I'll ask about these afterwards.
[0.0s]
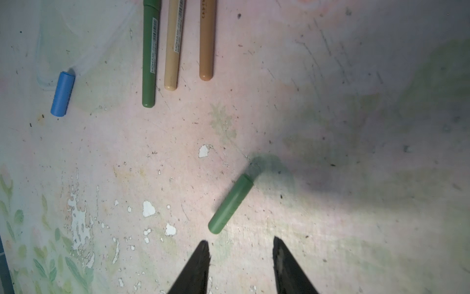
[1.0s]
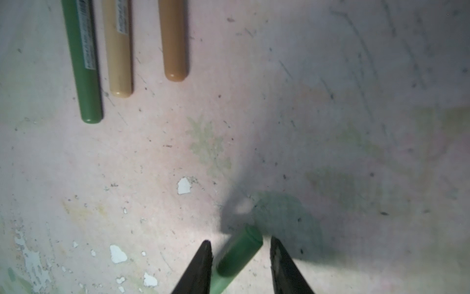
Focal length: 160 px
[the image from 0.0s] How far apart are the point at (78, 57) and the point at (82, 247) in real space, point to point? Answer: roughly 25.2 centimeters
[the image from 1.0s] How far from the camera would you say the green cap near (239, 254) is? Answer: roughly 8.7 centimeters
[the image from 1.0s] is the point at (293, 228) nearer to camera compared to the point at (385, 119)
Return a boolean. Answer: false
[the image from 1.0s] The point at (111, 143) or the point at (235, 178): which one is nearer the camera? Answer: the point at (235, 178)
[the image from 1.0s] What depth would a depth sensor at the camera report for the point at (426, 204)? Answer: roughly 7.1 centimeters
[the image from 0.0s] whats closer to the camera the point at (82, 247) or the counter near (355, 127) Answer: the counter near (355, 127)
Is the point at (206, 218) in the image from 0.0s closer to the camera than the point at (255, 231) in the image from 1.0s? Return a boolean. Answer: false
